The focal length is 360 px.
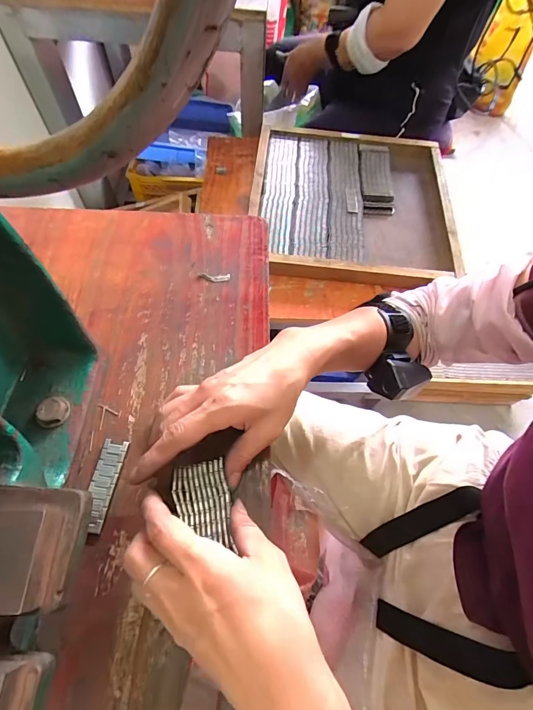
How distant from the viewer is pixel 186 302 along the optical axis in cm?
35.9

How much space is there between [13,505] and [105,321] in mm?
191

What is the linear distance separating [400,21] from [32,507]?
91.2 cm

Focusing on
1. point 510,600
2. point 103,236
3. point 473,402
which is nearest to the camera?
point 510,600

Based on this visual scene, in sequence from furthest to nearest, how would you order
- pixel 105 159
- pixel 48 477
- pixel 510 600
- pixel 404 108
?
pixel 404 108 → pixel 510 600 → pixel 48 477 → pixel 105 159

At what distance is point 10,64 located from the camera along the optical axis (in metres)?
0.728

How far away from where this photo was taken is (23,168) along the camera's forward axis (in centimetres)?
22.6

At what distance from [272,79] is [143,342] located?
1.037 meters

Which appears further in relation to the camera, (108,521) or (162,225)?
(162,225)

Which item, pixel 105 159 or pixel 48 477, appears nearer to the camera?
pixel 105 159

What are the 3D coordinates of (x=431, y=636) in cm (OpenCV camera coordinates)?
(17.0, 29.1, 36.9)

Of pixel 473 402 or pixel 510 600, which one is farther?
pixel 473 402

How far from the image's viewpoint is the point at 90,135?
206 millimetres

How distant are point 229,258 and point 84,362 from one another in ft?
0.594

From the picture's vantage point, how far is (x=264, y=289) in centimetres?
36.8

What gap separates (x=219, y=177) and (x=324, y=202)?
0.235 meters

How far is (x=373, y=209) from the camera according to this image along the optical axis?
0.719 m

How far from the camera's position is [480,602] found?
325 millimetres

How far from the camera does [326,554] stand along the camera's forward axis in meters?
0.769

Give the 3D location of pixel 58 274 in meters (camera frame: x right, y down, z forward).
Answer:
(-0.206, -0.080, 0.355)

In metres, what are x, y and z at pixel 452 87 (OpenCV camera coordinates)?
(0.423, -0.609, 0.813)

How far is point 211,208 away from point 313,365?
0.565m

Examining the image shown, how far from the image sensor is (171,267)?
378 mm
